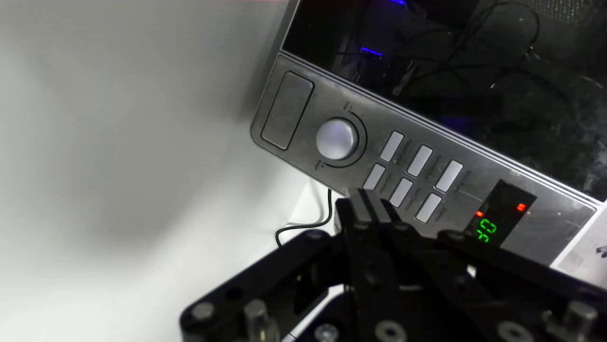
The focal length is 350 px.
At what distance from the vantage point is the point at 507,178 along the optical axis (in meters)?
0.226

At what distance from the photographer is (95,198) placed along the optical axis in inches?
8.17

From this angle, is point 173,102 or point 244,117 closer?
point 173,102

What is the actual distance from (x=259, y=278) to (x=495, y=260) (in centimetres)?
7.6

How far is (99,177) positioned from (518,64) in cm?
25.9

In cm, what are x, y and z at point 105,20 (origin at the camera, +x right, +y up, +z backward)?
(-9.2, 7.0, -16.0)

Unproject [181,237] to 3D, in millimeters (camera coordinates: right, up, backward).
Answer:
(-117, -61, -331)

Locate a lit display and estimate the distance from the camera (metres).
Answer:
(500,213), 0.231 metres

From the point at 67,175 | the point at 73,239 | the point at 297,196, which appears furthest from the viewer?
the point at 297,196

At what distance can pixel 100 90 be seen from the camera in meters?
0.175

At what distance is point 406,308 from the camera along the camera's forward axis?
0.273 ft

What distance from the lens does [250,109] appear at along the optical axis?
32.2 centimetres

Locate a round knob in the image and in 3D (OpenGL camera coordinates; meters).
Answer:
[337, 138], at (0.024, 0.025, -0.255)

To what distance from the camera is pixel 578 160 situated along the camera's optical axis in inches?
8.21

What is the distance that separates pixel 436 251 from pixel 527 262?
0.103 ft

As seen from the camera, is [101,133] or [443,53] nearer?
[101,133]

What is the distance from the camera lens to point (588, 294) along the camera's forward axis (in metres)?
0.099

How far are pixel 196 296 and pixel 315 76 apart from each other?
0.335m

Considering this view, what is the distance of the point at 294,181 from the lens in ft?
2.042
